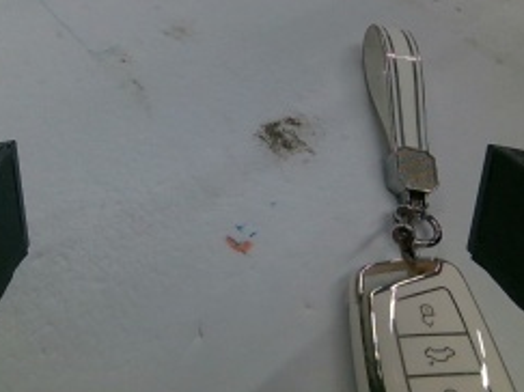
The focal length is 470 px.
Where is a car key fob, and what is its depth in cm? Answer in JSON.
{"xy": [423, 345], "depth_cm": 12.9}
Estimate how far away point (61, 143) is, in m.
0.173
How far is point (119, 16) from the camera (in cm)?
22.5
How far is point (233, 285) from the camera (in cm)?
14.8
